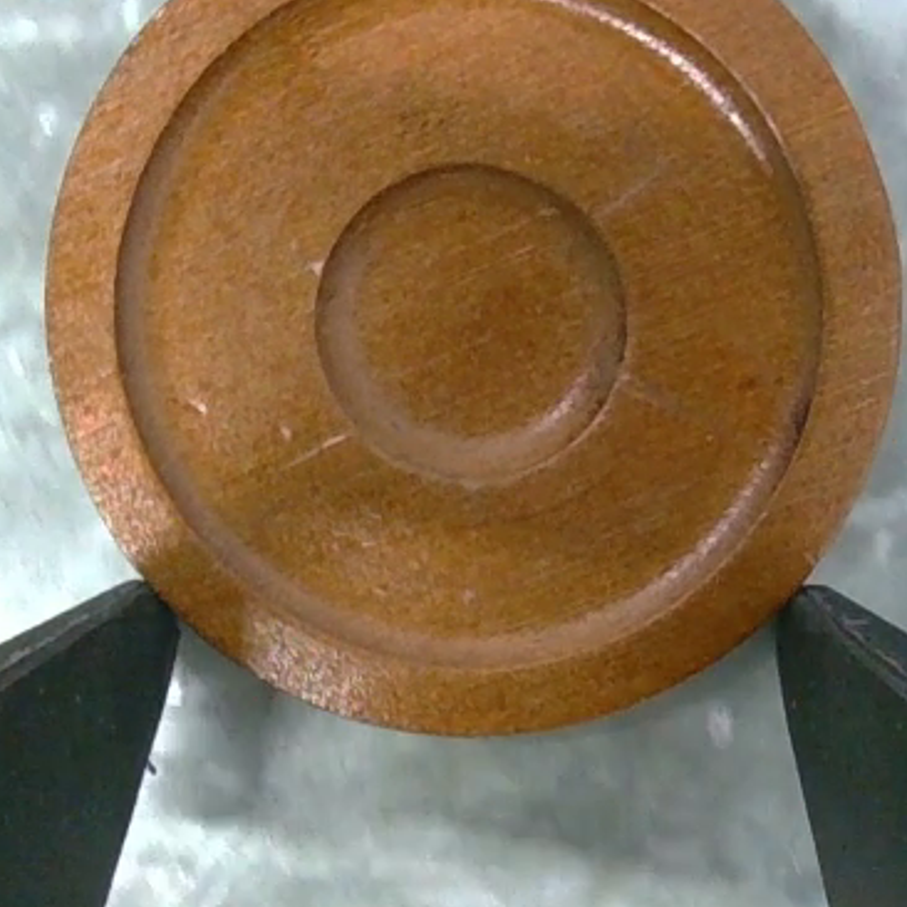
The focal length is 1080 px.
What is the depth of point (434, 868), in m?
0.16
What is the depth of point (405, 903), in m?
0.16
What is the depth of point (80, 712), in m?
0.12
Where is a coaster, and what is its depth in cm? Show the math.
Location: (477, 241)
Endpoints: (48, 308), (898, 308)
Span in pixels = 898 - 48 = 850 px
Real span ~ 10.8 cm
Distance from the camera = focal length * real span / span in pixels = 1080 * 10.8 / 850 = 13.7 cm
